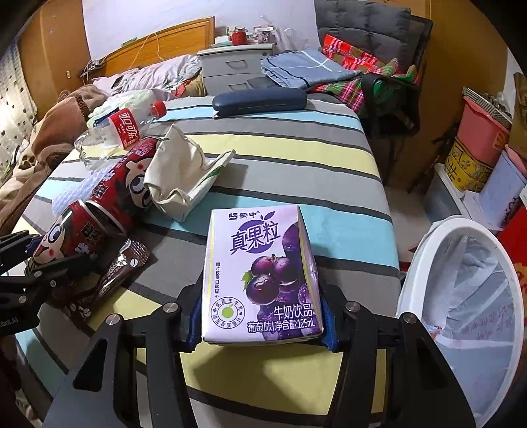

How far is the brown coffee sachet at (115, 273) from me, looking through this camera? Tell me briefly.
120 mm, roughly.
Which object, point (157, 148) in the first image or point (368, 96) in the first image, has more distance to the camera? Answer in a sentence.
That's point (368, 96) in the first image.
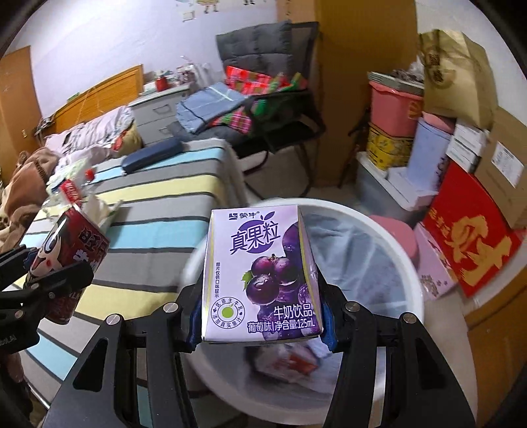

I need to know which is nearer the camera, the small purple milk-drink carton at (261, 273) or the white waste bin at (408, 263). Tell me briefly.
the small purple milk-drink carton
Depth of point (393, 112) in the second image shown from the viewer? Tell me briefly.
581 mm.
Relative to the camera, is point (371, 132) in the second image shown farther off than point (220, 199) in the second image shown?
yep
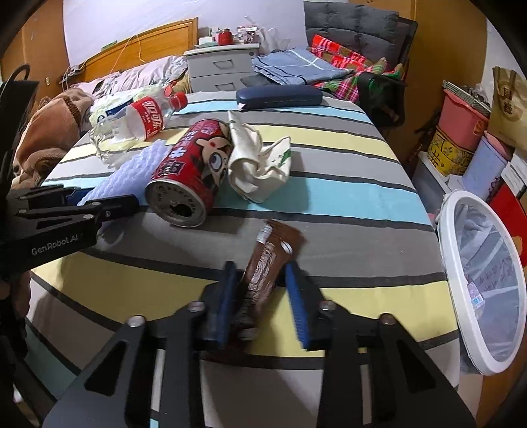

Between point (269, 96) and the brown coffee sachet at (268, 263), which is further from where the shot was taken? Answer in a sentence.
I'd go with point (269, 96).
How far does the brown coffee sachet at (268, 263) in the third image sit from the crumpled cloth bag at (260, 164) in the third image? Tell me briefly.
About 63 mm, straight-line.
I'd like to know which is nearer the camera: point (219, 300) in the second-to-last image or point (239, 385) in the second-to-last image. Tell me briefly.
point (219, 300) in the second-to-last image
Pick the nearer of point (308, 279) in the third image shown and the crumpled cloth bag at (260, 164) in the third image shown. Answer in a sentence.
Point (308, 279) in the third image shown is nearer.
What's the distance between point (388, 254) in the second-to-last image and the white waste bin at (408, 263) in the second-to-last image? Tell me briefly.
29 mm or so.
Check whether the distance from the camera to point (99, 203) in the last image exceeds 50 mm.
yep
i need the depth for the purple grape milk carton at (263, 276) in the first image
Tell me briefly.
About 85 mm.
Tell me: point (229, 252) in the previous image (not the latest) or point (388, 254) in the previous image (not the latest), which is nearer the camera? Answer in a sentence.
That would be point (229, 252) in the previous image (not the latest).
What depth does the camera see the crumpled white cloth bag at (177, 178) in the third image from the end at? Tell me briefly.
Somewhere near 144 mm.
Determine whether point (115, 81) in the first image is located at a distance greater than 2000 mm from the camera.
nope
